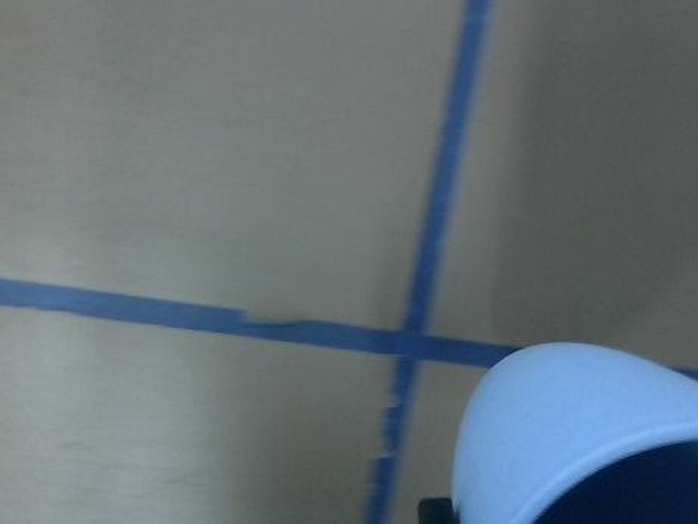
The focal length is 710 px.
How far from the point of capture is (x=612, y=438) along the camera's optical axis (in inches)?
4.93

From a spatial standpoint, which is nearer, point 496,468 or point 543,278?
point 496,468

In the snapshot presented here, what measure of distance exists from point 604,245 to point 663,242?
26mm

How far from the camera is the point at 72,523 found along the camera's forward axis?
0.29 metres

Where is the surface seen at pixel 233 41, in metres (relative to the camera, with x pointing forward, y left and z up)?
(0.271, 0.043, 0.082)

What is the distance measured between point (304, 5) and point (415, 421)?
170 millimetres

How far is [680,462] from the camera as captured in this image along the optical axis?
179 millimetres

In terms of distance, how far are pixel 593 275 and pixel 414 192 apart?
84 mm

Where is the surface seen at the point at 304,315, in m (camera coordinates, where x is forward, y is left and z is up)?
(0.284, 0.018, -0.021)

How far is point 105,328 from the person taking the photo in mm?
280

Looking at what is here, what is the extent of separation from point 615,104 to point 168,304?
0.20 meters

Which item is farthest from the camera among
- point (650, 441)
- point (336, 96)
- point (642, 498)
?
point (336, 96)

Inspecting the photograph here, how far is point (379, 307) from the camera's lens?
0.28 m

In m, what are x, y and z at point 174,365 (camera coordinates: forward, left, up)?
(0.283, 0.069, -0.041)

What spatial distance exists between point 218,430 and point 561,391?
17.0cm

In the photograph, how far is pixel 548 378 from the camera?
6.47 inches

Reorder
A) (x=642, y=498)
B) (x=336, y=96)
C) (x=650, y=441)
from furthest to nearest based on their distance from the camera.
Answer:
(x=336, y=96)
(x=642, y=498)
(x=650, y=441)

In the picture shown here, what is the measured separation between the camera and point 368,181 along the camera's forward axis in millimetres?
280

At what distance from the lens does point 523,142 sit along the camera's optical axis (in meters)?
0.28

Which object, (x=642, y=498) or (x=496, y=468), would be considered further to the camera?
(x=642, y=498)

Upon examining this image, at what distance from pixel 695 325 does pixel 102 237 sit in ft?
0.81

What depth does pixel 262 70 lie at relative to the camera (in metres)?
0.27

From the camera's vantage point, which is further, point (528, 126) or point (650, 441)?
point (528, 126)
